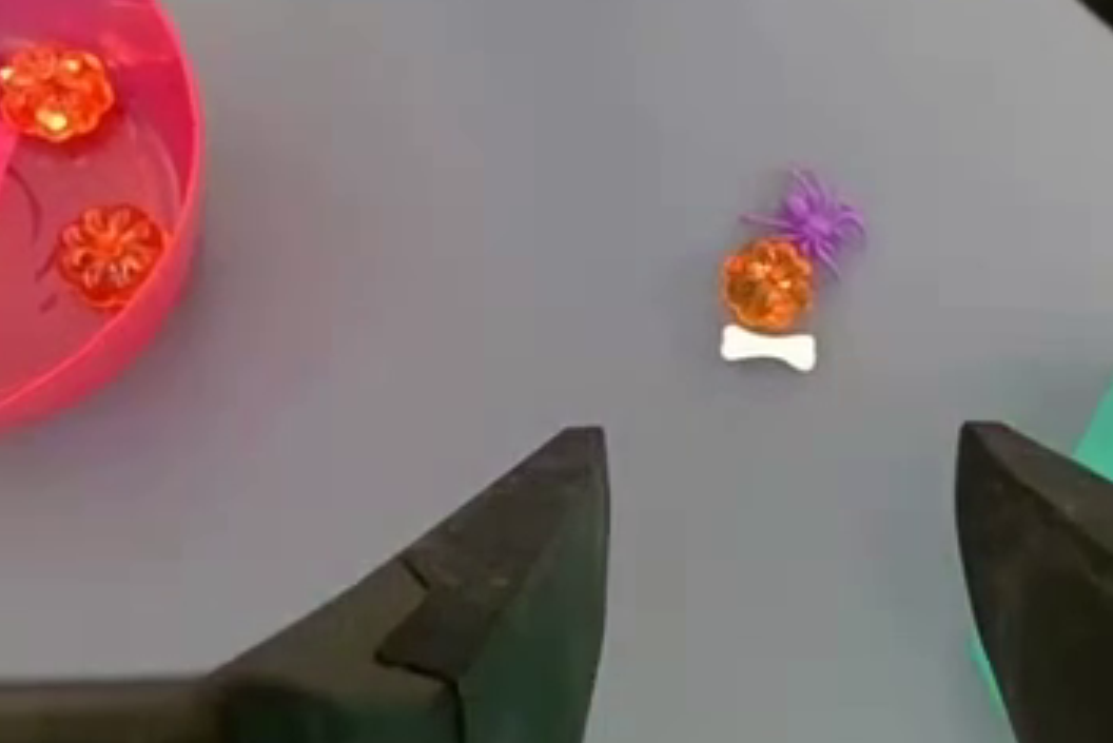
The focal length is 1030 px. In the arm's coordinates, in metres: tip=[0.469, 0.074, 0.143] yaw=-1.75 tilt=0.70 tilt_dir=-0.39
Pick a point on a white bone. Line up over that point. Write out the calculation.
White bone: pixel (744, 346)
Going straight down, the gripper lands at: (621, 586)
Error right in the image ≈ 0.030 m
Error up in the image ≈ 0.059 m
Image right, in the arm's axes = (cos(yaw), sin(yaw)) = (cos(-1.75), sin(-1.75)) = (-0.178, -0.984)
Image up, in the arm's axes = (-sin(yaw), cos(yaw)) = (0.984, -0.178)
Move = error right × image right + error up × image up = 0.030 × (-0.178, -0.984) + 0.059 × (0.984, -0.178) = (0.053, -0.040) m
New position = tip + move = (0.469, 0.074) + (0.053, -0.040) = (0.522, 0.034) m
Length of the move = √(0.053² + (-0.040)²) = 0.066 m
Lined up already (within 0.02 m)? 0.066 ≥ 0.02, so no
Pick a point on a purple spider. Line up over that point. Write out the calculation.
Purple spider: pixel (817, 222)
Going straight down, the gripper lands at: (621, 586)
Error right in the image ≈ 0.052 m
Error up in the image ≈ 0.096 m
Image right, in the arm's axes = (cos(yaw), sin(yaw)) = (cos(-1.75), sin(-1.75)) = (-0.178, -0.984)
Image up, in the arm's axes = (-sin(yaw), cos(yaw)) = (0.984, -0.178)
Move = error right × image right + error up × image up = 0.052 × (-0.178, -0.984) + 0.096 × (0.984, -0.178) = (0.085, -0.068) m
New position = tip + move = (0.469, 0.074) + (0.085, -0.068) = (0.554, 0.006) m
Length of the move = √(0.085² + (-0.068)²) = 0.109 m
Lined up already (within 0.02 m)? 0.109 ≥ 0.02, so no
